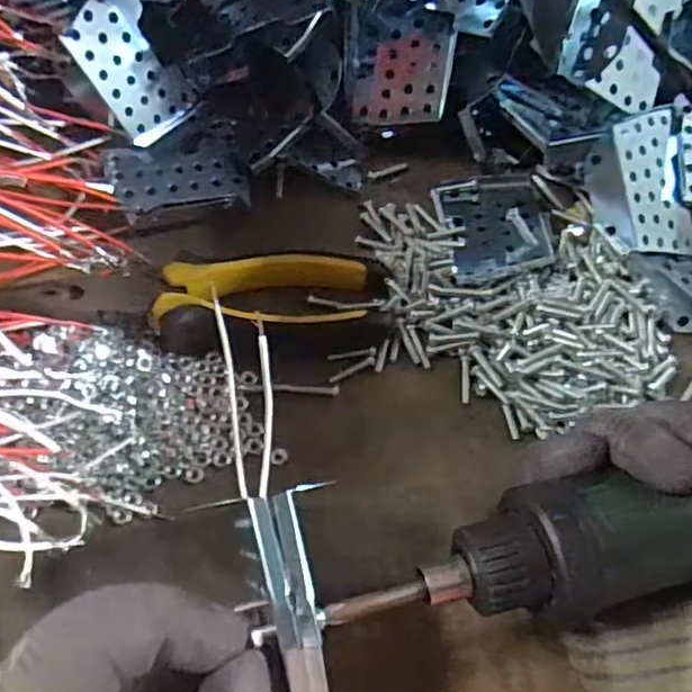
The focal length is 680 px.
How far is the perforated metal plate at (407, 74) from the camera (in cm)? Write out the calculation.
Edges: (367, 7), (367, 127)
Actual size ≈ 5.8 cm
Size in the image = 127 - 7 = 120 px
Depth = focal length · actual size / size in the image = 680 · 5.8 / 120 = 32.9 cm
